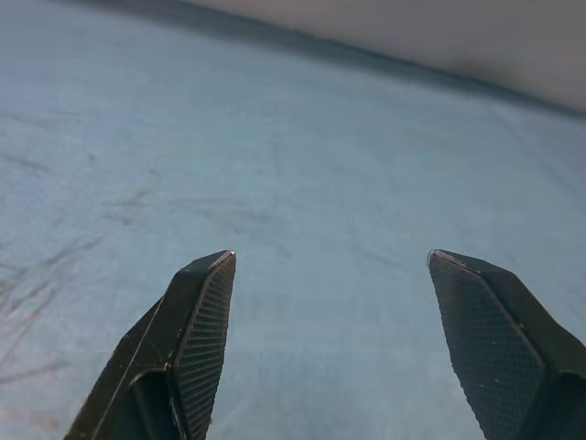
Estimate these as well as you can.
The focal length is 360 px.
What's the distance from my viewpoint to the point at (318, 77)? Approx. 16.7 inches.
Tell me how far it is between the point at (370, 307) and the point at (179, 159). Approx. 6.0 inches.
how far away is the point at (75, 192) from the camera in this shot Approx. 7.6 inches.
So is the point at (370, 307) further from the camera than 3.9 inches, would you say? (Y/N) Y.
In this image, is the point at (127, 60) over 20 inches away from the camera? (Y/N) N.
